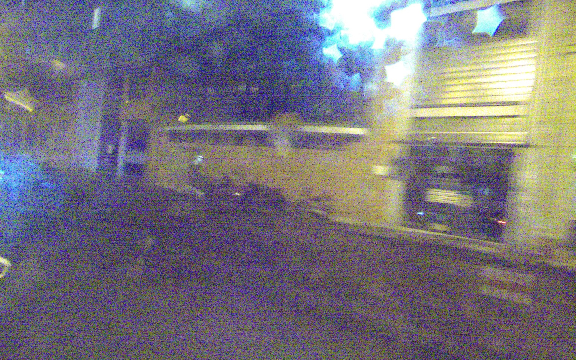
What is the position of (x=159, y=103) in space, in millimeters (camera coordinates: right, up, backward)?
(-7608, 4736, -17333)

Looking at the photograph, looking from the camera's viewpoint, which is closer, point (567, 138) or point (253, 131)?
point (567, 138)

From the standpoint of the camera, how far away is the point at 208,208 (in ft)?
36.4

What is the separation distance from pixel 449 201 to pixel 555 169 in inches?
104

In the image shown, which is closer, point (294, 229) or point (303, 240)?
point (303, 240)

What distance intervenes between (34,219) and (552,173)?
42.8ft

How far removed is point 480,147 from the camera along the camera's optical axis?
7495mm

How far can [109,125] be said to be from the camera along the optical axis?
71.4 ft

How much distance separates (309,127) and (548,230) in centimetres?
764

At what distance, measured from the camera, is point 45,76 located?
27.3 m

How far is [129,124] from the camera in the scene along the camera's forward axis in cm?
2016

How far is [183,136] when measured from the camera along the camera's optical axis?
1621cm

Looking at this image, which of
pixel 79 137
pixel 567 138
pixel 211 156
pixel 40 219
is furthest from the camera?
pixel 79 137

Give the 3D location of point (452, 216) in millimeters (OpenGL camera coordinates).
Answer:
(5143, -859, -9333)

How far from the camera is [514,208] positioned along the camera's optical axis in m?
8.29

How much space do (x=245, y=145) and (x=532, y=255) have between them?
36.0 feet

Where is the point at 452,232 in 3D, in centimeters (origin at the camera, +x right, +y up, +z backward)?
(512, -135, -926)

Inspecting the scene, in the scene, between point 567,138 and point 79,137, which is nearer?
point 567,138

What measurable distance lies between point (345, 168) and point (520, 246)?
5578 millimetres

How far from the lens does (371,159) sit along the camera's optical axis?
33.8 feet

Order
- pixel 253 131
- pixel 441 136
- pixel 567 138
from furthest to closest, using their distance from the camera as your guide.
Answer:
1. pixel 253 131
2. pixel 441 136
3. pixel 567 138

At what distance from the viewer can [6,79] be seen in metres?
21.4

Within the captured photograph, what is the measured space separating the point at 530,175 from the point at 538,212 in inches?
38.2
